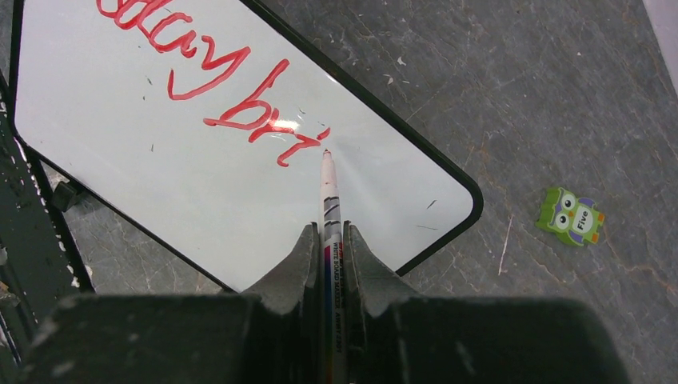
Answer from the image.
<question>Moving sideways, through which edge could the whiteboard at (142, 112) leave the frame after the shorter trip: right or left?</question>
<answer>left</answer>
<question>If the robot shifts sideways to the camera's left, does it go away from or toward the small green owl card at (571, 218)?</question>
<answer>away from</answer>
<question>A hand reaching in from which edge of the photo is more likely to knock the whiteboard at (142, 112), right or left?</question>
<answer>left</answer>
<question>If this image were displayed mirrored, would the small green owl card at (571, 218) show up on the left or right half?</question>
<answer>left</answer>
